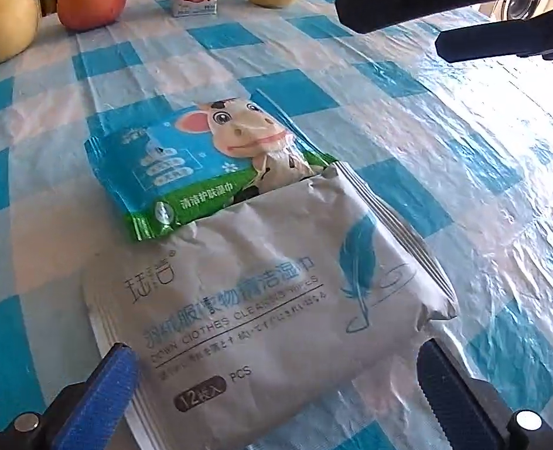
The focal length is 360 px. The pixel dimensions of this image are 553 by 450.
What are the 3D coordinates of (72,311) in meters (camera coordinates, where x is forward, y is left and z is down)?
(0.127, 0.083, 0.034)

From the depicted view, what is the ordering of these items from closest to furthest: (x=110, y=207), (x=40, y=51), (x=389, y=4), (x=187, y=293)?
1. (x=389, y=4)
2. (x=187, y=293)
3. (x=110, y=207)
4. (x=40, y=51)

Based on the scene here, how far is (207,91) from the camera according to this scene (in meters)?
0.234

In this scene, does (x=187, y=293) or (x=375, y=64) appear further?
(x=375, y=64)

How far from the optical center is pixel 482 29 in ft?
0.464

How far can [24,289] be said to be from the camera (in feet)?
0.419

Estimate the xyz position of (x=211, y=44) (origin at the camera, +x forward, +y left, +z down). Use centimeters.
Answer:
(28.4, 5.6, -15.9)

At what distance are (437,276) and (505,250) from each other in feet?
0.257

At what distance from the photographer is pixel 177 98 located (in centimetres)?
22.5

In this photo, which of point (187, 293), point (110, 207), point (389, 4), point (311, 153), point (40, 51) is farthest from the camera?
point (40, 51)

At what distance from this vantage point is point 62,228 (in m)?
0.150

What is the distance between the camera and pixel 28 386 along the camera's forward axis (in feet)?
0.340

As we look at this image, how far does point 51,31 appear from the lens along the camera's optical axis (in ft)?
0.960

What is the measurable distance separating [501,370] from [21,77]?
0.391 metres

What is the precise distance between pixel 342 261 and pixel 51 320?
0.398 ft

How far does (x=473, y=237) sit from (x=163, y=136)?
6.92 inches

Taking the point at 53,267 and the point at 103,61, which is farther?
the point at 103,61

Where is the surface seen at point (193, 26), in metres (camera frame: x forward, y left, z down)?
(0.307, 0.081, -0.195)

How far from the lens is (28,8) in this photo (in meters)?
0.232

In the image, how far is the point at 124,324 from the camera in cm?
11.8

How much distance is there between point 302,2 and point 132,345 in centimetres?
44.2

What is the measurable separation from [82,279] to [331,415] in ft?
0.372

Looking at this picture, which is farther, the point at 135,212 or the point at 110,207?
the point at 110,207
